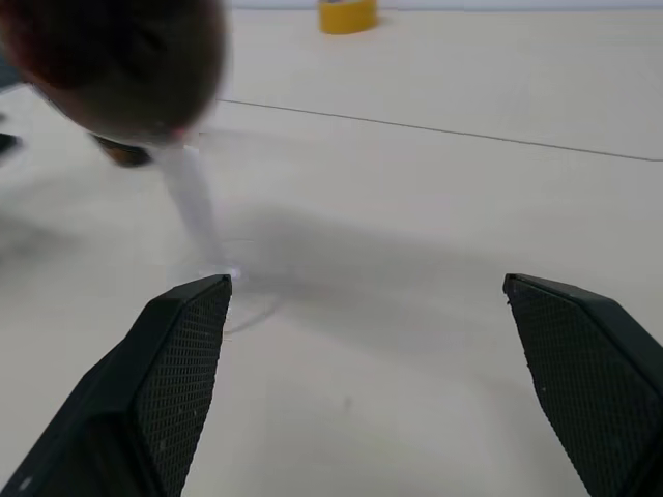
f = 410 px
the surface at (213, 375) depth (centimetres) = 8.9
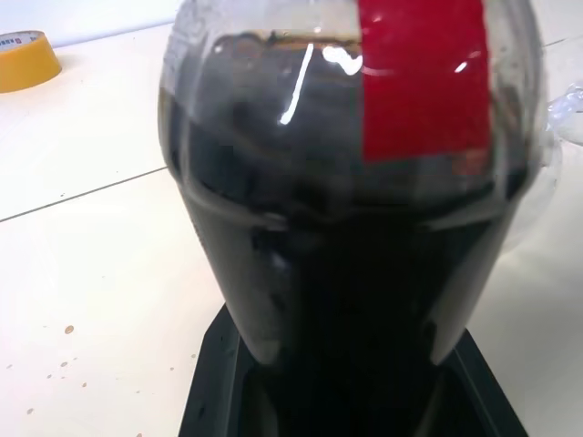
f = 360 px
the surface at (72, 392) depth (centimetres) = 14.1
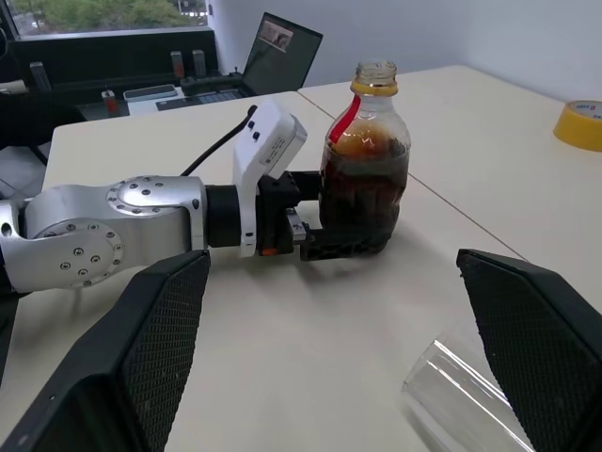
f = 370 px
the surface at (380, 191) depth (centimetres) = 27.4
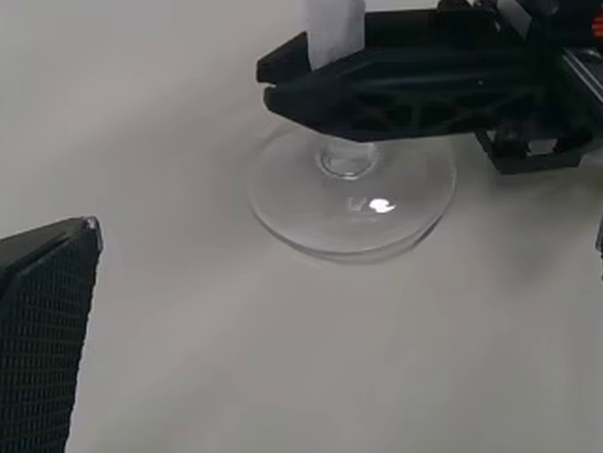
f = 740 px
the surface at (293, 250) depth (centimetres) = 22.3
